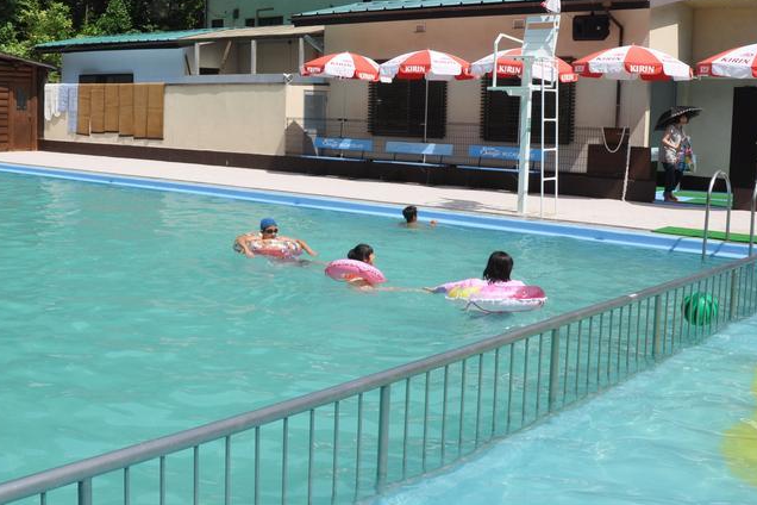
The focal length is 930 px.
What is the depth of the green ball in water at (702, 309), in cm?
803.9
